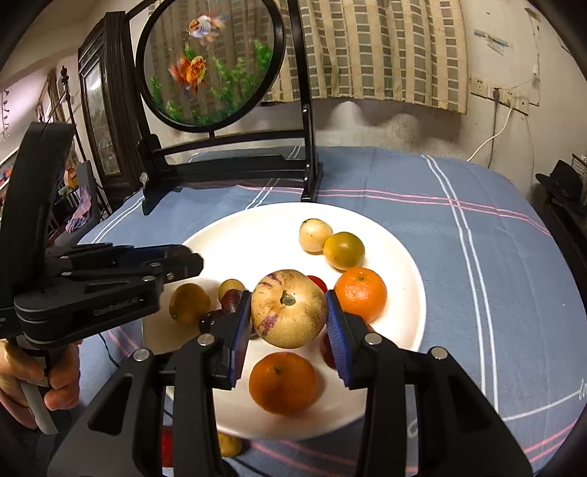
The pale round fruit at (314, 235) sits 23.0 cm from the camera.
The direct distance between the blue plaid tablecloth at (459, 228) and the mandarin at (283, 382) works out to 26.6 cm.
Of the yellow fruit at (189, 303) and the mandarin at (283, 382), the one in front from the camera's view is the mandarin.
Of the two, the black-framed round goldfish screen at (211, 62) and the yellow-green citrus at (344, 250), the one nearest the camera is the yellow-green citrus.
